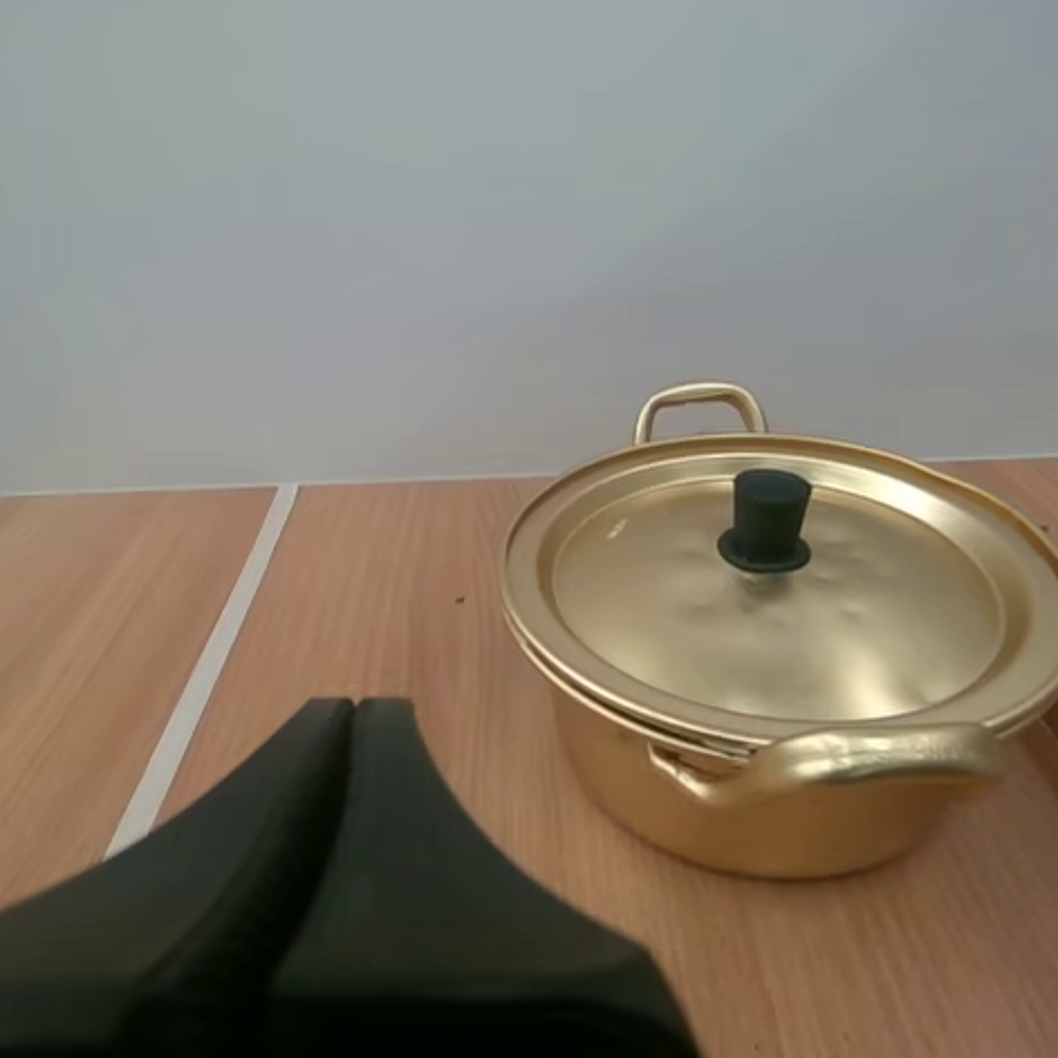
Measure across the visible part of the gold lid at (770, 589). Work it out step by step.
Actual size: about 16.8 cm
Edges: (544, 493), (1045, 706)
Size in pixels = sqrt((1045 - 544)^2 + (706 - 493)^2) = 544 px
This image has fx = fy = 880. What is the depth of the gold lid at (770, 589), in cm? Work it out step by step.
Distance from the camera = focal length * actual size / size in pixels = 880 * 16.8 / 544 = 27.2 cm
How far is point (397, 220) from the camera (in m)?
0.429
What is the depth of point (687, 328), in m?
0.447
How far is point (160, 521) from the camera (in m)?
0.485
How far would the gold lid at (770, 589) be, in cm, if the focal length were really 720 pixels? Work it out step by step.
Distance from the camera = focal length * actual size / size in pixels = 720 * 16.8 / 544 = 22.2 cm
